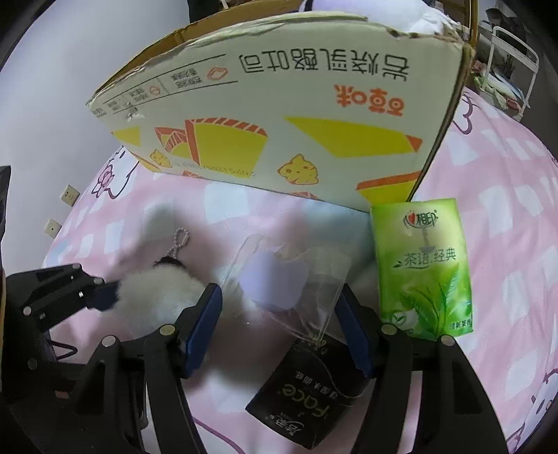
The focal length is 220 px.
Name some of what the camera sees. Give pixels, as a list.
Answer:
- clear pouch (289, 283)

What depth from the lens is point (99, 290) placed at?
0.100 meters

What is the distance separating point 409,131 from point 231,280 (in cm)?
12.5

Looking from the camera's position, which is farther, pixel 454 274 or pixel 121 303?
pixel 121 303

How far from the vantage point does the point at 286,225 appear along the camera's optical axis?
13.9 centimetres

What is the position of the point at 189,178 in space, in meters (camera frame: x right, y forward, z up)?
(-0.079, 0.178, 0.048)

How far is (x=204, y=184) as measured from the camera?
6.70 inches

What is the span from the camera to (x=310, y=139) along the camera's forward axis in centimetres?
8.9

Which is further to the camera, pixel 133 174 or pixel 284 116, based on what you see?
pixel 133 174

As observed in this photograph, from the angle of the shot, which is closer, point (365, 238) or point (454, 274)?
point (454, 274)

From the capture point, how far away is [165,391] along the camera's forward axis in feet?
0.149

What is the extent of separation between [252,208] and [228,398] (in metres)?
0.128

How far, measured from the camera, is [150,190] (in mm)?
189

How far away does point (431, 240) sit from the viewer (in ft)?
0.277

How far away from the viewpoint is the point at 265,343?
111mm

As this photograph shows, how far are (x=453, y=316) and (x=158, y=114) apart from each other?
191 mm

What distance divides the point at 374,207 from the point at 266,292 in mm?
72

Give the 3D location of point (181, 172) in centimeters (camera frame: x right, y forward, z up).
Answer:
(-8.5, 17.3, 5.2)
